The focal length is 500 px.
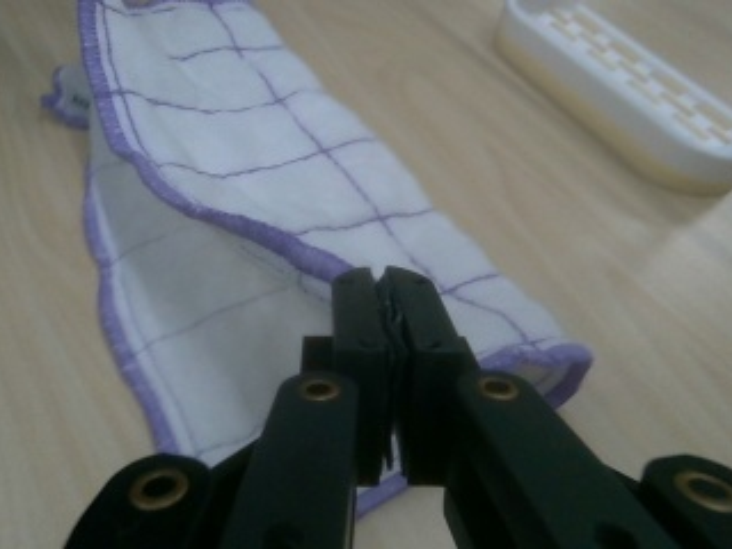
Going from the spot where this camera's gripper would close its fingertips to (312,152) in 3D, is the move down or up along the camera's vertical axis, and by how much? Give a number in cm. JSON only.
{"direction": "up", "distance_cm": 6.4}

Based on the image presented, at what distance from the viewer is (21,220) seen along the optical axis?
200mm

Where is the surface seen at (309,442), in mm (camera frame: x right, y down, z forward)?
(-7, 20, 60)

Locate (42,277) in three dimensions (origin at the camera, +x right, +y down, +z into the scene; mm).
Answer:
(-128, 1, 187)

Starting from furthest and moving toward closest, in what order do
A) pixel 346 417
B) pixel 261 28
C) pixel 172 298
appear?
pixel 261 28, pixel 172 298, pixel 346 417

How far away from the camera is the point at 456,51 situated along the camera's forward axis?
0.305 meters

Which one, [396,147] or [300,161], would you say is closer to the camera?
[300,161]

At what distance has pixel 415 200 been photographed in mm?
227

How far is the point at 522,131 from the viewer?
0.886ft

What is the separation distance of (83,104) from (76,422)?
16.1 cm

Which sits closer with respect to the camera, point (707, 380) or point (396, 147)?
point (707, 380)

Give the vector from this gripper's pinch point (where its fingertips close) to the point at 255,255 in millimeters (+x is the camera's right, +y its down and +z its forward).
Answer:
(-40, -13, 61)

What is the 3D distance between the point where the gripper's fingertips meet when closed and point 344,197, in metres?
0.114

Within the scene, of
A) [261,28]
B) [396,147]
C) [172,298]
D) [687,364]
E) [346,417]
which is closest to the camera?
[346,417]

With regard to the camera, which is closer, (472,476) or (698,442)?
(472,476)

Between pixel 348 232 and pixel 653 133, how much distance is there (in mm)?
159

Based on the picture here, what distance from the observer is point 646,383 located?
7.71 inches

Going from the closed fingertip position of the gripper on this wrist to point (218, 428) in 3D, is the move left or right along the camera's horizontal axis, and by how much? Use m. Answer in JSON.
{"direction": "left", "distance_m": 0.049}

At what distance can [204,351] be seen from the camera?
17.2 centimetres

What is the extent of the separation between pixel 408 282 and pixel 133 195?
0.143 metres

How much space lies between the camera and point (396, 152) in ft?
0.819

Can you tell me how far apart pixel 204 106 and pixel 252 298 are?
116 mm

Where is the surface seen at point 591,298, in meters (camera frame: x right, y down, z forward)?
(0.094, 0.010, 0.215)

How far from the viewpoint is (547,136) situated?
0.886ft

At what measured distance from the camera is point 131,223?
19.5 centimetres
